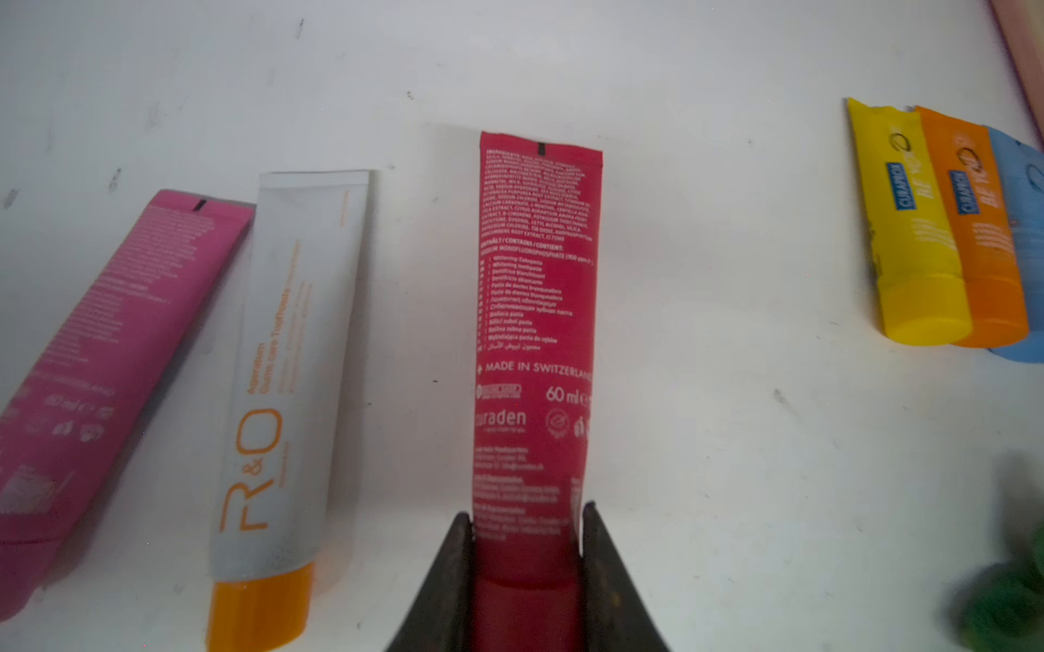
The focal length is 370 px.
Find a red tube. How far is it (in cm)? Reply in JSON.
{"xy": [536, 317], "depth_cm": 9.5}
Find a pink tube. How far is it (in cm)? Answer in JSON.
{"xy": [108, 361], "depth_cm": 13.4}
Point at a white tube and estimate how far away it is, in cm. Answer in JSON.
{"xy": [294, 361], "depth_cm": 13.8}
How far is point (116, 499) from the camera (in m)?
0.138
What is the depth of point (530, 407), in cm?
8.9
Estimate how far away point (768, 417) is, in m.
0.176
